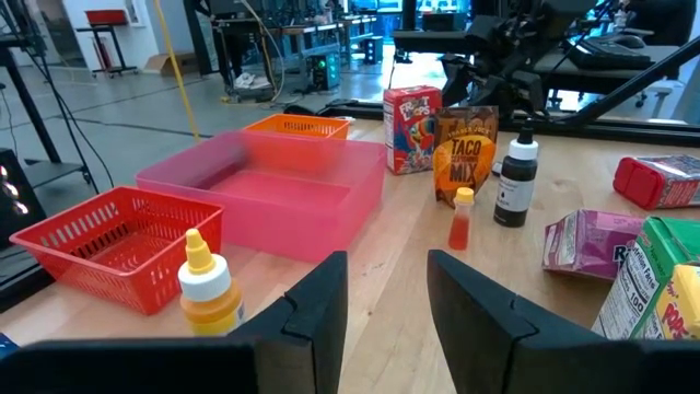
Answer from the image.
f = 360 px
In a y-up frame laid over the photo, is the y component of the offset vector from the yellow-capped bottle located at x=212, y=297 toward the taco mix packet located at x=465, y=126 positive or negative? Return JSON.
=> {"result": "positive"}
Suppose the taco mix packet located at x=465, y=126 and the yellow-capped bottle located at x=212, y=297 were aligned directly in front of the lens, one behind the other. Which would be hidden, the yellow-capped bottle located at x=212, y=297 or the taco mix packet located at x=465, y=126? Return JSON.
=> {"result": "the taco mix packet"}
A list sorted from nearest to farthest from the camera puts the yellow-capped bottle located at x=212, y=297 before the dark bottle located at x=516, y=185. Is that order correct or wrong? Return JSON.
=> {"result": "correct"}
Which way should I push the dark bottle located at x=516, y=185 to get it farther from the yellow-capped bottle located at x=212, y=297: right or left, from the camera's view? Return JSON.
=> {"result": "right"}
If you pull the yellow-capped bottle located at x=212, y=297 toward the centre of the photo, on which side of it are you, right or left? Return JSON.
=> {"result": "right"}
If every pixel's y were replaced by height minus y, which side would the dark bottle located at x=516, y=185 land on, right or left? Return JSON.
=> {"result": "right"}
